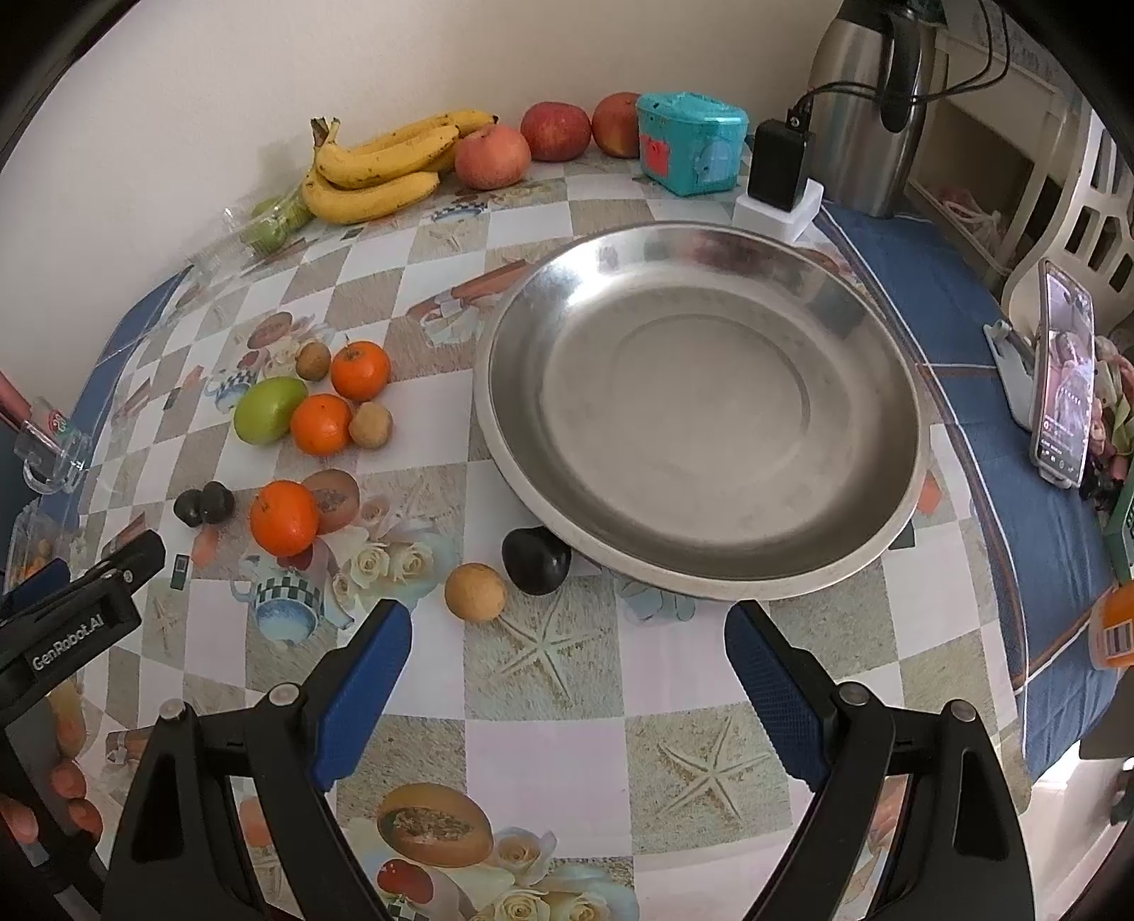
If I drew a straight line from the steel plate seen at 691,401 to the orange seen at 320,420, how long would it be?
1: 19.8 centimeters 2: 10.4 centimeters
1
Width across the dark fruit seen at 537,561, please.
1: 2.8 centimeters 2: 5.1 centimeters
1
Estimate the distance from the camera to the orange seen at 320,420.
1: 38.5 centimeters 2: 20.6 centimeters
2
Let me know the depth of the dark fruit seen at 537,561.
1: 2.2 centimeters 2: 4.3 centimeters 3: 8.5 centimeters 4: 17.0 centimeters
4
